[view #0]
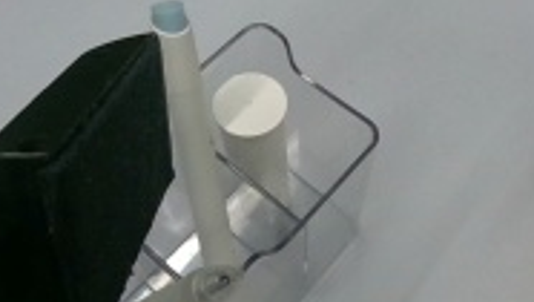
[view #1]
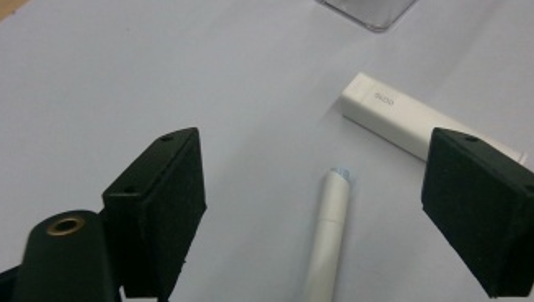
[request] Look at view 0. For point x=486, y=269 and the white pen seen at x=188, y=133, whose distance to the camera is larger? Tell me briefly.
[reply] Farther: point x=486, y=269
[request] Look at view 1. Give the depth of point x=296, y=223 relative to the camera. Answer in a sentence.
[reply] It's 18.0 cm away.
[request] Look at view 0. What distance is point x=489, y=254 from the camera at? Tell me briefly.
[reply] 28.5 cm or so.
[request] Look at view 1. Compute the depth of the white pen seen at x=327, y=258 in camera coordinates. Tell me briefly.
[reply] About 15.9 cm from the camera.
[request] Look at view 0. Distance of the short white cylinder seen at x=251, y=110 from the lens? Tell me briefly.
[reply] Approximately 22.8 cm.
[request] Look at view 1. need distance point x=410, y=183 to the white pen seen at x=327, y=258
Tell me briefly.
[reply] Looks like 6.0 cm.
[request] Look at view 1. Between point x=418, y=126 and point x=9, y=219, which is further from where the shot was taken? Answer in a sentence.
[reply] Point x=9, y=219 is the farther one.
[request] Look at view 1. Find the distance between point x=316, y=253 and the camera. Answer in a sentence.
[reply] I'd estimate 16.1 cm.
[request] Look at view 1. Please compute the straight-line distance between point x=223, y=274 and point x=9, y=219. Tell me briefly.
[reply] Around 13.7 cm, point to point.
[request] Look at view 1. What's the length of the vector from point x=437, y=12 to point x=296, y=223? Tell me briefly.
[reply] Around 16.3 cm.
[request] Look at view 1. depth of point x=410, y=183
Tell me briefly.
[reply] Roughly 17.7 cm from the viewpoint.
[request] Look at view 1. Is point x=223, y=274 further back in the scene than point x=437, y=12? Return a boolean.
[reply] False
